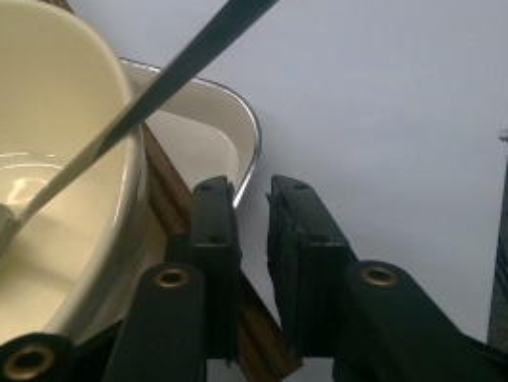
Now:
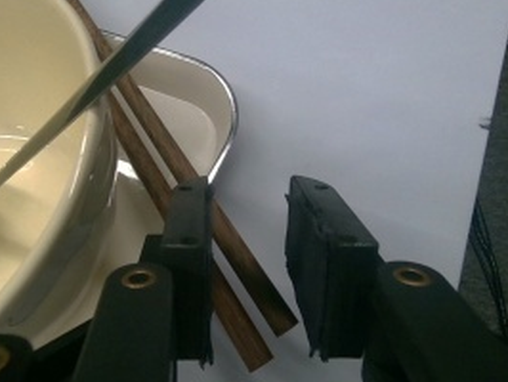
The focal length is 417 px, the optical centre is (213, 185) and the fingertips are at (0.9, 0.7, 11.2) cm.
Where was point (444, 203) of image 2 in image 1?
[468, 216]
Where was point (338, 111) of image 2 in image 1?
[357, 129]
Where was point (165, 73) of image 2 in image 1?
[183, 97]
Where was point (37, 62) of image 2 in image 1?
[68, 91]
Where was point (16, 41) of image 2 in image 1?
[48, 72]
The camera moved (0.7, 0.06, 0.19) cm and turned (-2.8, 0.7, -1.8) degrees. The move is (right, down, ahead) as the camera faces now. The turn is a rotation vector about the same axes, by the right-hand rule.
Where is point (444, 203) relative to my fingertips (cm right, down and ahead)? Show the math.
Match in image 1: (468, 216)
Lens distortion: small, but the shift is too small to rely on once the turn is undone
Depth by eye: about 14.1 cm
Right of the camera = (x - centre x) * depth / focal length = (444 - 213) * 14.1 / 417 = 7.8 cm
Down from the camera = (y - centre y) * depth / focal length = (203 - 185) * 14.1 / 417 = 0.6 cm
From the fingertips = (right, down, depth) - fingertips = (7.8, 0.6, 14.1) - (0.9, 0.7, 11.2) = (6.9, -0.1, 2.9) cm
Is that point where the fingertips would close? no
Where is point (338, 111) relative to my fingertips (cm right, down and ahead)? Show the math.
Match in image 1: (357, 129)
Lens distortion: small
With the camera's turn undone = (357, 129) rotated by (2.8, -0.7, 1.8) degrees = (354, 113)
Shift in x = 354 - 338 = 16 px
Pixels from centre = 354 - 213 = 141 px
Depth = (focal length * move right - pixels from centre * move ahead) / shift = (417 * 0.7 - 141 * 0.19) / 16 = (291.9 - 26.79) / 16 = 265.11 / 16 = 16.6 cm
Right of the camera = (x - centre x) * depth / focal length = (338 - 213) * 16.6 / 417 = 5.0 cm
Down from the camera = (y - centre y) * depth / focal length = (111 - 185) * 16.6 / 417 = -2.9 cm
From the fingertips = (right, down, depth) - fingertips = (5.0, -2.9, 16.6) - (0.9, 0.7, 11.2) = (4.1, -3.6, 5.4) cm
Is that point where the fingertips would close? no
